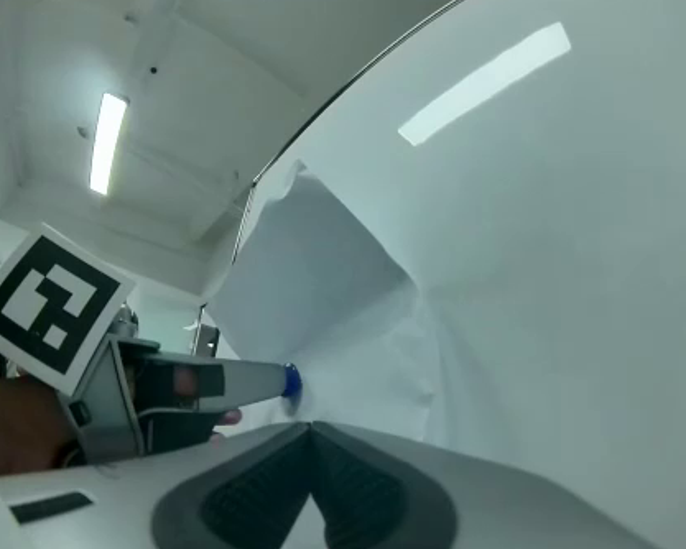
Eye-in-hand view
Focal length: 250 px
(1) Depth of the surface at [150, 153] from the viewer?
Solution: About 1.915 metres from the camera.
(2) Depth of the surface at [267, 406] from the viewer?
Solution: About 0.209 metres from the camera.
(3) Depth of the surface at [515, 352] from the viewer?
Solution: About 0.098 metres from the camera.
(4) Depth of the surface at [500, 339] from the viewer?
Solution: About 0.105 metres from the camera.
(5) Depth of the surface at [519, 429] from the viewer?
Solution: About 0.083 metres from the camera.
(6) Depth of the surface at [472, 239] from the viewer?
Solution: About 0.136 metres from the camera.
